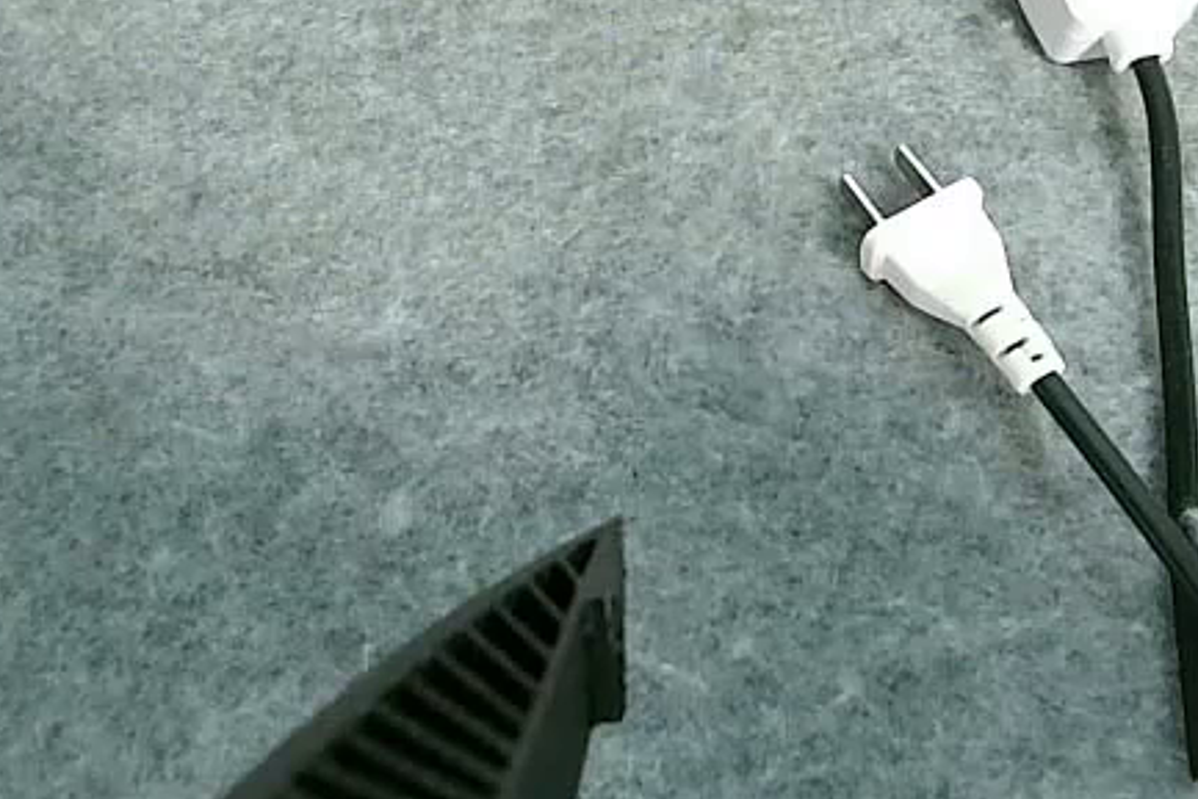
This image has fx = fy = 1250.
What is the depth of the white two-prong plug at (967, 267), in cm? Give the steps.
Actual size ~ 1.9 cm
Endpoints: (904, 298), (1006, 249)
Size in pixels = sqrt((1006 - 904)**2 + (298 - 249)**2) = 113 px
Depth = focal length * actual size / size in pixels = 1250 * 1.9 / 113 = 21.0 cm
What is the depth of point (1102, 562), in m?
0.209
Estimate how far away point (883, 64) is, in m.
0.247
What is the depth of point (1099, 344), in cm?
22.5
